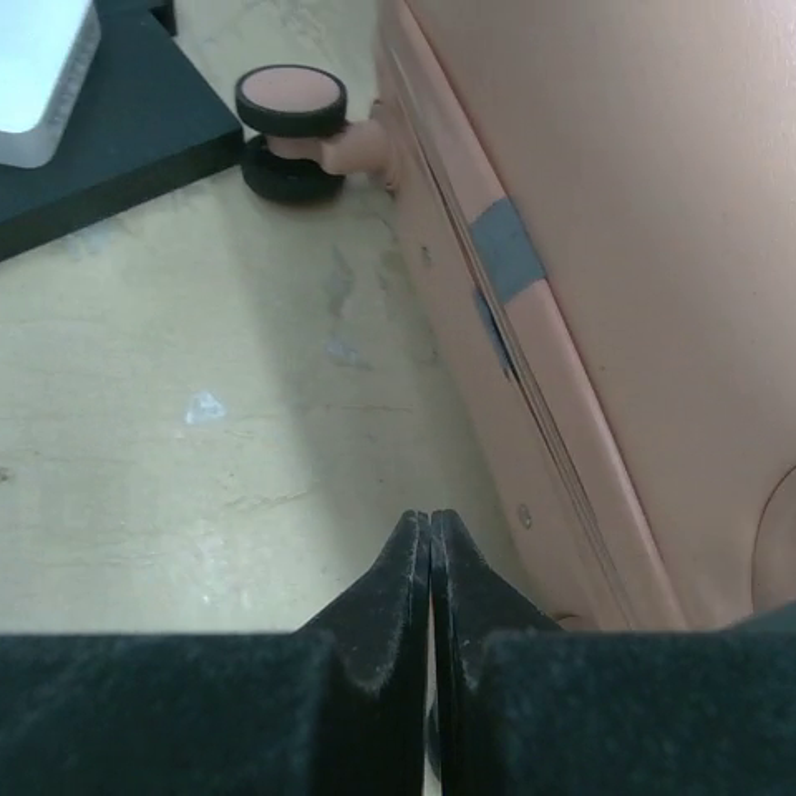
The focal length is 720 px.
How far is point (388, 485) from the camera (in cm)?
32.6
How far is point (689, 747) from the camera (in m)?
0.031
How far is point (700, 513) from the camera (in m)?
0.172
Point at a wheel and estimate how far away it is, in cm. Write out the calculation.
Pixel: (292, 98)
Endpoints: (236, 101), (345, 101)
Size in pixels = 345 − 236 = 109 px
Physical size ≈ 5.1 cm
Depth = focal length × physical size ÷ size in pixels = 720 × 5.1 ÷ 109 = 33.7 cm
